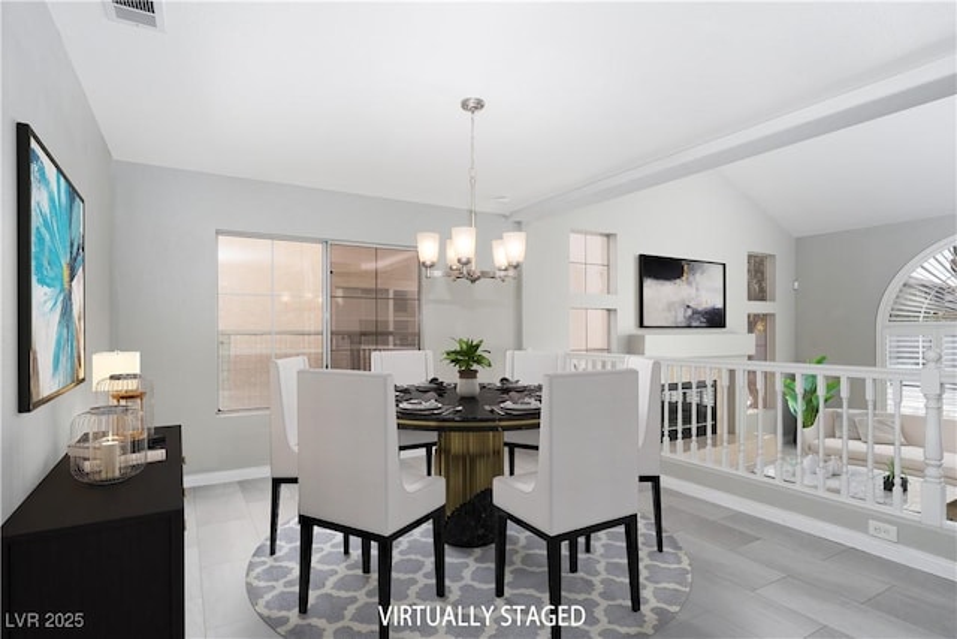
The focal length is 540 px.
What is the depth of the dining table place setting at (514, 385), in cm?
341.7
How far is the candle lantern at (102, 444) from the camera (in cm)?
185.5
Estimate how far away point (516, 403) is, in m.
2.678
